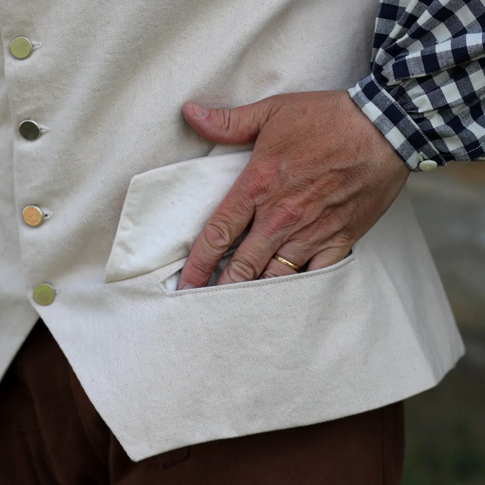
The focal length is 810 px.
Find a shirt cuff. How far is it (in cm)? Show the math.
Location: (394, 123)
Edges: (357, 83), (438, 164)
Apparent size = √((438 - 357)² + (164 - 83)²) = 115 px
True size ≈ 7.9 cm
Depth = focal length · true size / apparent size = 810 · 7.9 / 115 = 55.6 cm
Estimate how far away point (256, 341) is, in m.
0.556
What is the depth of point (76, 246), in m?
0.587
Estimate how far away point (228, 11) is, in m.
0.558
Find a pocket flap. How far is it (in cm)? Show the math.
Location: (169, 212)
Edges: (104, 278), (250, 151)
Apparent size = √((250 - 104)² + (278 - 151)²) = 194 px
True size ≈ 13.4 cm
Depth = focal length · true size / apparent size = 810 · 13.4 / 194 = 55.9 cm
